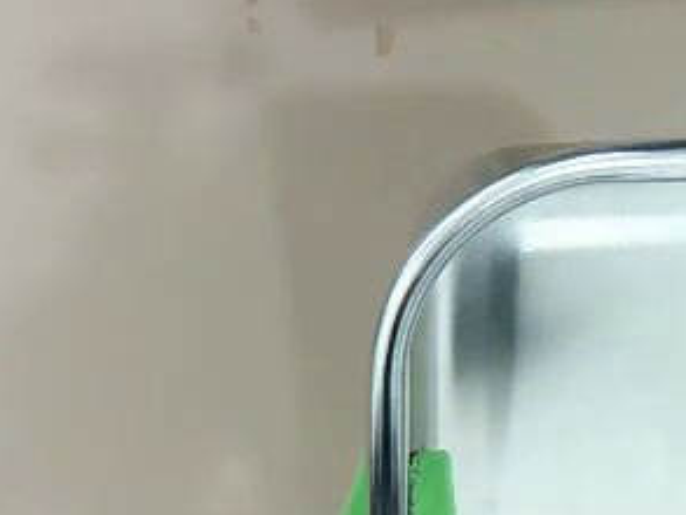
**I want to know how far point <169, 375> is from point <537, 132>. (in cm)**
The 3D distance between point <169, 375> and point <537, 132> comes to 19.0 centimetres.

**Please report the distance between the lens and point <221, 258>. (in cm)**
The distance between the lens and point <221, 258> is 35.8 centimetres.

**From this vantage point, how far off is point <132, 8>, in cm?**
The camera sees point <132, 8> at a depth of 34.3 centimetres.

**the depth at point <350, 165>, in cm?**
The camera depth at point <350, 165> is 35.3 centimetres.

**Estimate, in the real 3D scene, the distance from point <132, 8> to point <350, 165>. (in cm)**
The 3D distance between point <132, 8> and point <350, 165> comes to 11.5 centimetres.

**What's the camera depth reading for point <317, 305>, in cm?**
The camera sees point <317, 305> at a depth of 36.0 centimetres.

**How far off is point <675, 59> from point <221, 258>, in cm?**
As the crow flies, point <221, 258> to point <675, 59> is 21.6 centimetres.

